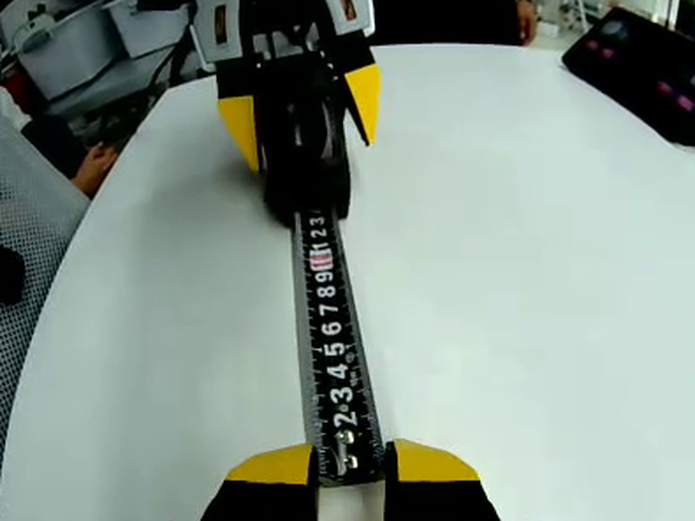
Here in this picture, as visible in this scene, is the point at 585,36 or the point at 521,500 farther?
the point at 585,36

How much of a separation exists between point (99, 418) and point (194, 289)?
9.1 centimetres

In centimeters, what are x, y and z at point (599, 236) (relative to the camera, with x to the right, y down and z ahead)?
(15.7, -1.5, 19.4)

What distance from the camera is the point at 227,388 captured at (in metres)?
0.155

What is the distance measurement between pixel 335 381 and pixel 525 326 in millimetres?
93

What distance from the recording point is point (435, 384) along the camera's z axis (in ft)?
0.487

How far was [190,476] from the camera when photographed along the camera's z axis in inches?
5.00

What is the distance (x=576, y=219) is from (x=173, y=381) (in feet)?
0.822

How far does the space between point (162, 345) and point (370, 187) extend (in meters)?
0.162

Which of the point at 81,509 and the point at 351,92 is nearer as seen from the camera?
the point at 81,509

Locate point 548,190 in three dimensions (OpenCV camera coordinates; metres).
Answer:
(0.138, -0.048, 0.227)

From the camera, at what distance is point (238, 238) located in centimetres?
22.3

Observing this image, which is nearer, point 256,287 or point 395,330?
point 395,330

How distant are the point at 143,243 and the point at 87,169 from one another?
2.185 ft

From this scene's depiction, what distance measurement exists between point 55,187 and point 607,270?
1.385ft

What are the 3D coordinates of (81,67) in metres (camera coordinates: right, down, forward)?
(-0.928, -0.669, 0.922)

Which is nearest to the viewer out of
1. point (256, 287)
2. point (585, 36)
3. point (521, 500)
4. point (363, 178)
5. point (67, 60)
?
point (521, 500)

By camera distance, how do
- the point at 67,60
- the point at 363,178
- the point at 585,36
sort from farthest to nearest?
the point at 67,60, the point at 585,36, the point at 363,178

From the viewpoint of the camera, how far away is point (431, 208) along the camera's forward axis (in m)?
0.224

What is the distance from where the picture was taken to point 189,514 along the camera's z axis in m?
0.115

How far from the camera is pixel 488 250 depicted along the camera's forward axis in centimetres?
19.6

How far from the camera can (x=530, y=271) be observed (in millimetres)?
183

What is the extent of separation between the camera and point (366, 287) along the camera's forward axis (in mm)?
188
